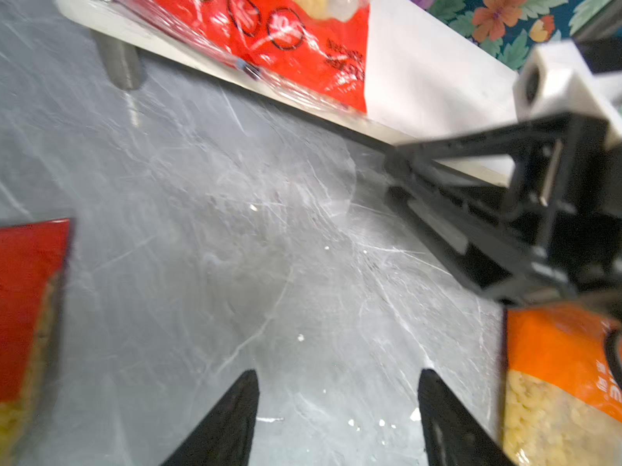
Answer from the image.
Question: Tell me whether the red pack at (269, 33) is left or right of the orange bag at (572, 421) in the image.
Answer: Left

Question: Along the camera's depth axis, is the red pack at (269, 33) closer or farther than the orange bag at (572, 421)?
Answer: Closer

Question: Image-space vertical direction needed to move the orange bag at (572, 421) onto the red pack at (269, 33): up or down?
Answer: Up

